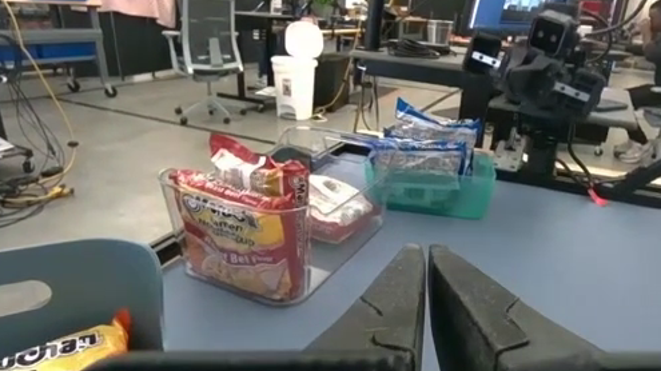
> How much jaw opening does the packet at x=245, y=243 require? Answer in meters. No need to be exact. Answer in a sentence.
From the image, the width of the packet at x=245, y=243 is estimated at 0.12 meters.
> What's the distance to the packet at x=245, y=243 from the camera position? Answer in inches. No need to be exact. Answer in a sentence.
The packet at x=245, y=243 has a depth from the camera of 15 inches.
